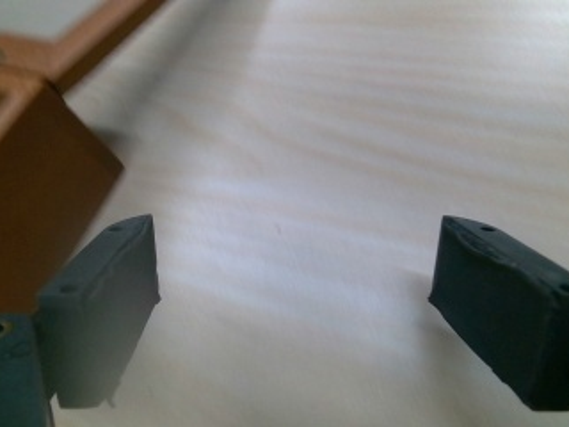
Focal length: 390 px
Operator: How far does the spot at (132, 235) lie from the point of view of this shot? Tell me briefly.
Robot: The distance from the camera to the spot at (132, 235) is 8.3 cm.
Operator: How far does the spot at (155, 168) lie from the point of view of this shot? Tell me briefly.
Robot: The distance from the camera to the spot at (155, 168) is 16.1 cm.
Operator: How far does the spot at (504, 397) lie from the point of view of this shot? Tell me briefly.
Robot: The distance from the camera to the spot at (504, 397) is 10.7 cm.
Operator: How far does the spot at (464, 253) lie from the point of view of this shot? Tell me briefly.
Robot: The distance from the camera to the spot at (464, 253) is 8.3 cm.
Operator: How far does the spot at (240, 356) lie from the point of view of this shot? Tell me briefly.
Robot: The distance from the camera to the spot at (240, 356) is 12.2 cm.
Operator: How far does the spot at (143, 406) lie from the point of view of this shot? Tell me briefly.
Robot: The distance from the camera to the spot at (143, 406) is 12.0 cm.
